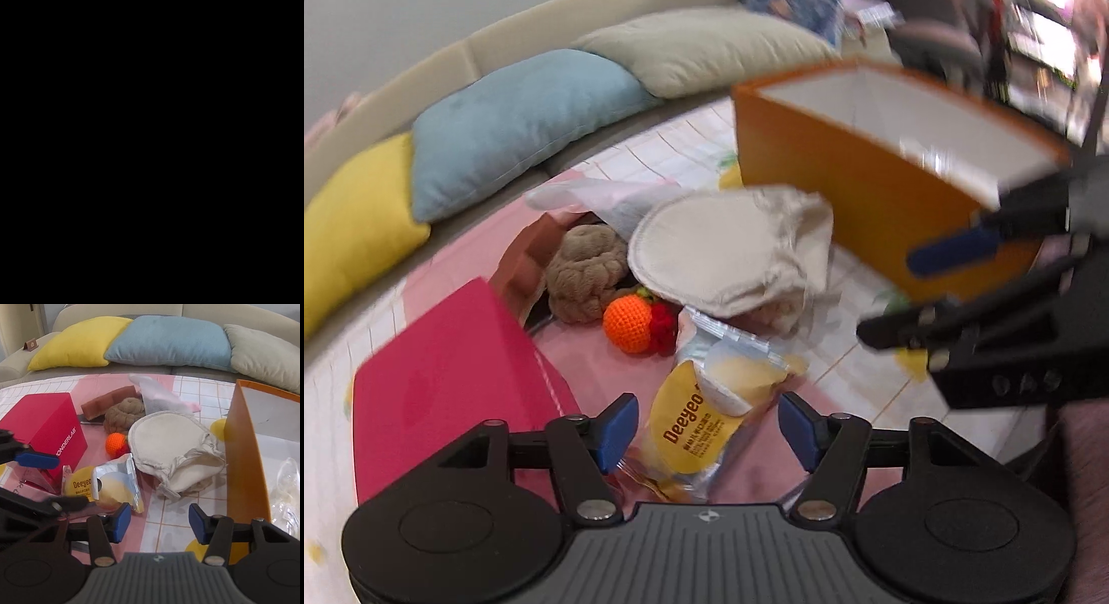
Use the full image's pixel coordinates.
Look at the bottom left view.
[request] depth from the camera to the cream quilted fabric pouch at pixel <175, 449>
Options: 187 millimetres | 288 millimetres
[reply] 288 millimetres
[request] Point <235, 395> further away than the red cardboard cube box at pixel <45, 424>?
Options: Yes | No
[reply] Yes
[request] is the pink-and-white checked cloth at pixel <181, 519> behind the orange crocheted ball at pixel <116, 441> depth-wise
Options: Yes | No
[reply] No
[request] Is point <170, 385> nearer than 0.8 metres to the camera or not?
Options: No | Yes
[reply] Yes
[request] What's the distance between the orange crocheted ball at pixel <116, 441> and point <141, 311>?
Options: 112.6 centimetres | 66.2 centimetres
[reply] 112.6 centimetres
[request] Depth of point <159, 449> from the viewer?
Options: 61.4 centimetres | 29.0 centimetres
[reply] 29.0 centimetres
